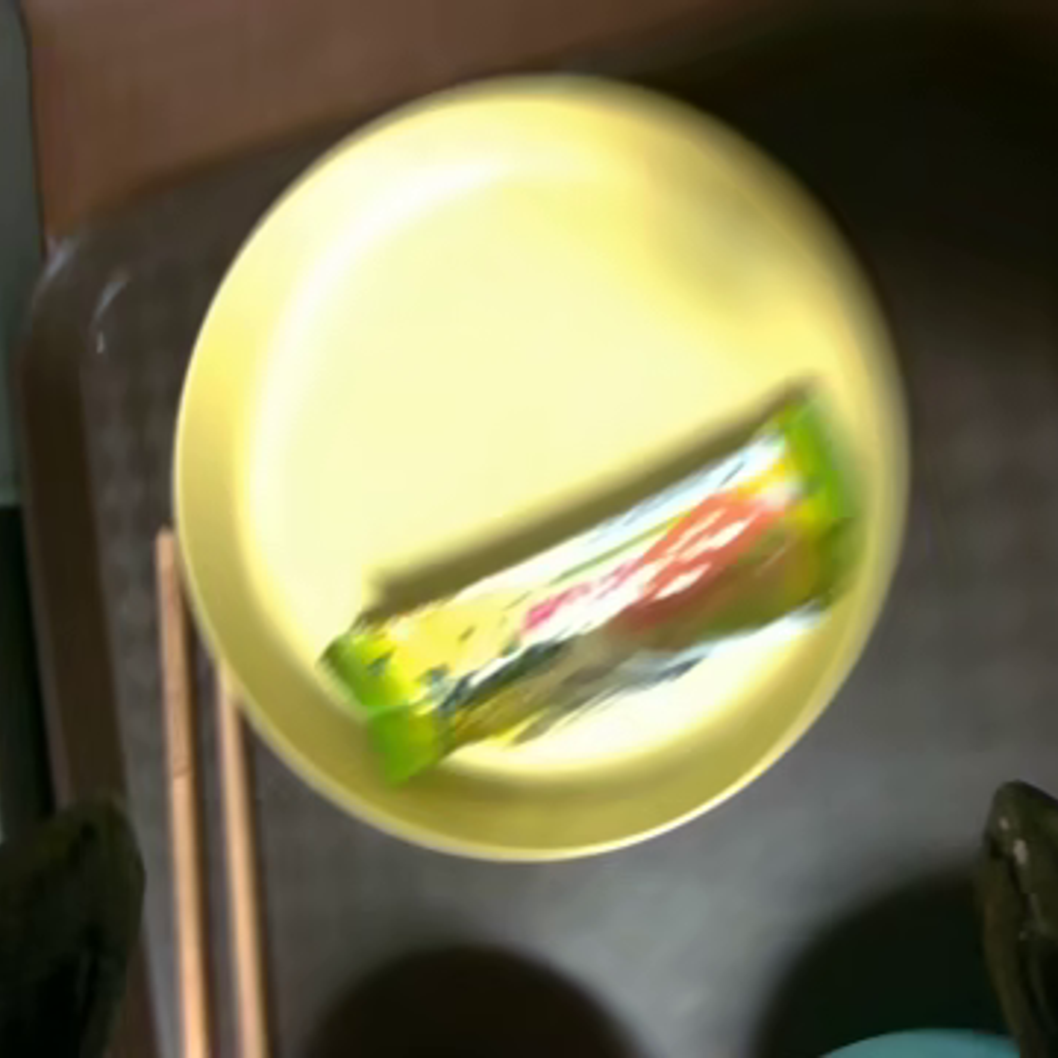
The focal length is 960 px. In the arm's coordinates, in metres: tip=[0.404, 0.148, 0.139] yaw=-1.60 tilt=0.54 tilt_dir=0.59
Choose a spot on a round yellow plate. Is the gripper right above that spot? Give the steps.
Round yellow plate: at (539, 283)
Where the gripper would land: (735, 676)
Error right in the image ≈ -0.048 m
Error up in the image ≈ 0.096 m
Image right, in the arm's axes = (cos(yaw), sin(yaw)) = (cos(-1.60), sin(-1.60)) = (-0.029, -1.000)
Image up, in the arm's axes = (-sin(yaw), cos(yaw)) = (1.000, -0.029)
Move = error right × image right + error up × image up = -0.048 × (-0.029, -1.000) + 0.096 × (1.000, -0.029) = (0.097, 0.045) m
Target = tip + move = (0.404, 0.148) + (0.097, 0.045) = (0.501, 0.193) m
Distance to move = √(0.097² + 0.045²) = 0.107 m
Lined up (within 0.02 m)? 0.107 ≥ 0.02, so no
